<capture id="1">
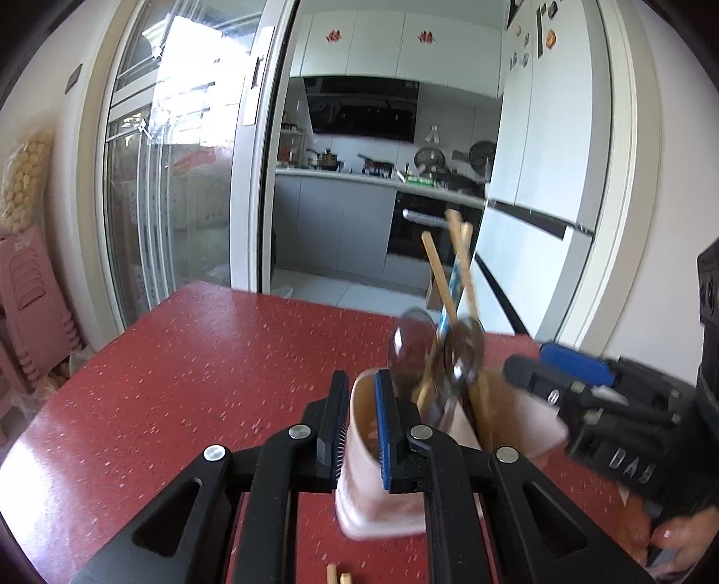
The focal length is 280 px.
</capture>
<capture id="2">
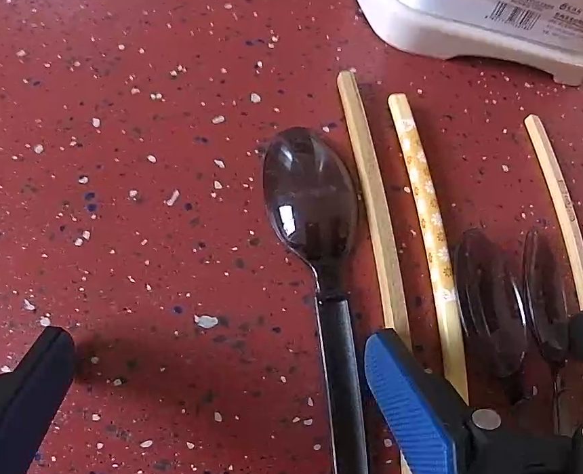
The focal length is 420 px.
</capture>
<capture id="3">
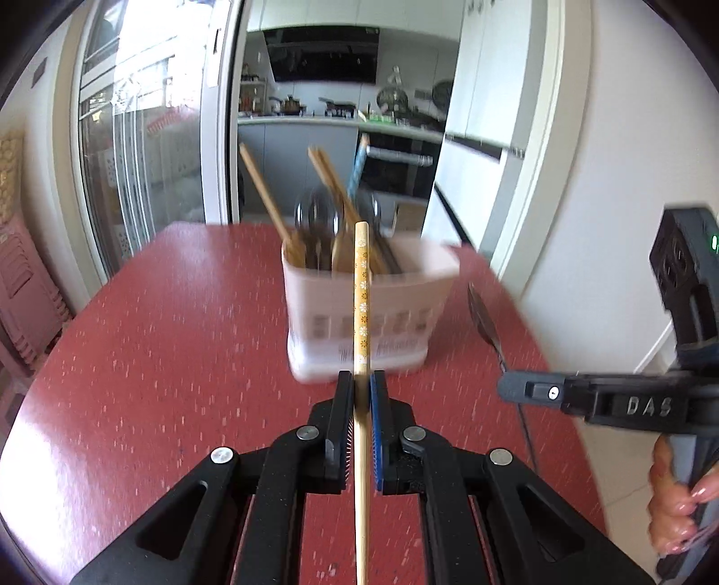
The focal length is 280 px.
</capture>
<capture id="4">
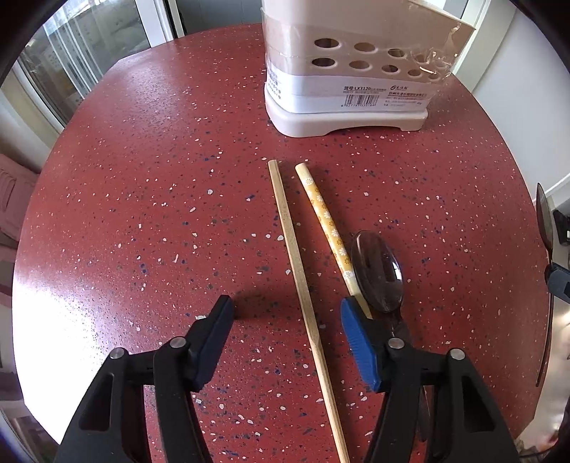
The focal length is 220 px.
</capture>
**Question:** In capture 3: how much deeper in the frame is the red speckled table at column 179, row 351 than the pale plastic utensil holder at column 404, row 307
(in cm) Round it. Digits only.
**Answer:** 4

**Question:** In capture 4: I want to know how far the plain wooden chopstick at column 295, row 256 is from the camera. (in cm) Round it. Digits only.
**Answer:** 13

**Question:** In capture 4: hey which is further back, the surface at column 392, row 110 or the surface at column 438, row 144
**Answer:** surface at column 438, row 144

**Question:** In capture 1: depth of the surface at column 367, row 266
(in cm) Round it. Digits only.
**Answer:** 195

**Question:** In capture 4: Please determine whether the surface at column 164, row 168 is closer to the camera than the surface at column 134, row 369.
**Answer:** No

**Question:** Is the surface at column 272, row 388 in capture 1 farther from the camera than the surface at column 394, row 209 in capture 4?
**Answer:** Yes

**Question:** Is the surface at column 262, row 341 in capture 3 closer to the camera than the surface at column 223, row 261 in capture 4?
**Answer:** No

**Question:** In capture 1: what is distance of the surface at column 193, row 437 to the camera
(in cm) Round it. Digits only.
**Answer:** 22

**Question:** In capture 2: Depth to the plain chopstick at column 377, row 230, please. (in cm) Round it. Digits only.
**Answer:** 14

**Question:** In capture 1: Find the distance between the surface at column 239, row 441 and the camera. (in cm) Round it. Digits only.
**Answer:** 24

